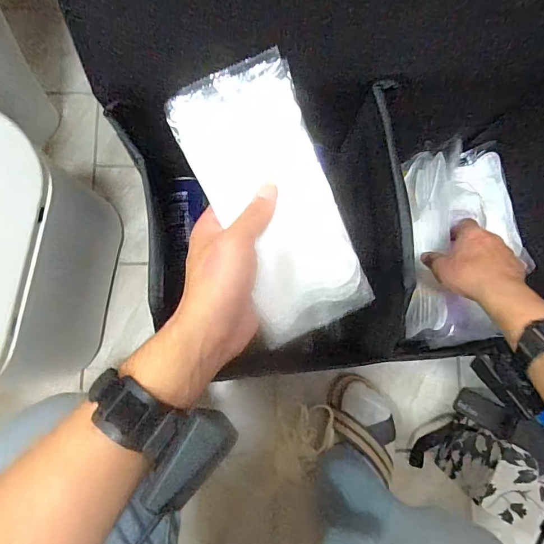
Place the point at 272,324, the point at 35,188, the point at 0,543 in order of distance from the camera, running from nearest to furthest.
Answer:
1. the point at 0,543
2. the point at 272,324
3. the point at 35,188

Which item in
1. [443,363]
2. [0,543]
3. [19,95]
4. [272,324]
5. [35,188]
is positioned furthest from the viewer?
[443,363]

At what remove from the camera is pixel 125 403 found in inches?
10.35

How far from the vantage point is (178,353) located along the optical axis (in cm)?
27.1

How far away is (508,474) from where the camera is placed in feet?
1.639

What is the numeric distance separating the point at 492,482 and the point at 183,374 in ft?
1.465

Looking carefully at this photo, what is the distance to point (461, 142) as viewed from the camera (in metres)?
0.562

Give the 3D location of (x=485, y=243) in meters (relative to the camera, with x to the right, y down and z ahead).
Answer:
(0.240, -0.032, 0.448)

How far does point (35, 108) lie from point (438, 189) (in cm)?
60.6

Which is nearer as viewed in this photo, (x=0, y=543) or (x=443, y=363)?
(x=0, y=543)

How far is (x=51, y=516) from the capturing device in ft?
0.799

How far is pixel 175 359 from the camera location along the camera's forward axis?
0.270 meters

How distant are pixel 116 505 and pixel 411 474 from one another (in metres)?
0.521

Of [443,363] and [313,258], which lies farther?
[443,363]

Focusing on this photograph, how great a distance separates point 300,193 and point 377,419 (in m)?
0.424

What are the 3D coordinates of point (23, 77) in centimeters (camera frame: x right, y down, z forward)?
(-35.2, -27.6, 56.4)

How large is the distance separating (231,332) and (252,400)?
1.260ft

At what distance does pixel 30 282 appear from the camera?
1.332 feet

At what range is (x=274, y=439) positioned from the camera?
2.023ft

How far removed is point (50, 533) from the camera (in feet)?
0.801

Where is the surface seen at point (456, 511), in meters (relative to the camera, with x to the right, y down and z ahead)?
(0.279, 0.361, 0.601)

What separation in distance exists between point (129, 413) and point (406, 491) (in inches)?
21.25

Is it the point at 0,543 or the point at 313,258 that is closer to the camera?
the point at 0,543
